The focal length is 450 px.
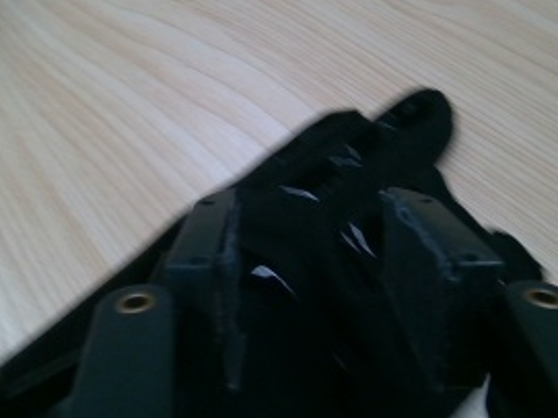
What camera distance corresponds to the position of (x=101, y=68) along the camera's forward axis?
19.1 cm

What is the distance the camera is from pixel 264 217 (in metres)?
0.12

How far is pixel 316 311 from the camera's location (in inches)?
4.30

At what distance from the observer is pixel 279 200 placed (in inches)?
5.10

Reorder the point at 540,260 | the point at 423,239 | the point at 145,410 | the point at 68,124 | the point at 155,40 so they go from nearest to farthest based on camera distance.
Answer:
1. the point at 145,410
2. the point at 423,239
3. the point at 540,260
4. the point at 68,124
5. the point at 155,40

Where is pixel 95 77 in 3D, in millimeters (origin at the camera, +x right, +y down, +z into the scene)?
(-78, -56, 188)

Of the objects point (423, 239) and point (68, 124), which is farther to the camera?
point (68, 124)

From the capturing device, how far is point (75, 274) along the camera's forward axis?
0.14 m

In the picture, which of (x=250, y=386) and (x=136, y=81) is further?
(x=136, y=81)

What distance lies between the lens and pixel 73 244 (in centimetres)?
14.9

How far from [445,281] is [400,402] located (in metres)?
0.04

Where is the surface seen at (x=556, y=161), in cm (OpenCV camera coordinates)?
(10.4, -1.8, 16.8)

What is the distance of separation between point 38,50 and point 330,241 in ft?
0.54

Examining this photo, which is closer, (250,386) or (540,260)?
(250,386)

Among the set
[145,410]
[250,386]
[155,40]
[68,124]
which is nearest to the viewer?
[145,410]

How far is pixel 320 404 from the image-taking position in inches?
3.92

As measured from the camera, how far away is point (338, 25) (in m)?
0.21

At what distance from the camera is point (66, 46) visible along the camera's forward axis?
0.650ft

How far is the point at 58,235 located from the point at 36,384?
100mm

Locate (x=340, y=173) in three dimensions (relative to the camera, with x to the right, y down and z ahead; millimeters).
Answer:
(19, -11, 140)

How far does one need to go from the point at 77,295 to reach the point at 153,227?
0.03 meters

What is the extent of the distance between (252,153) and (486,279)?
0.369 feet
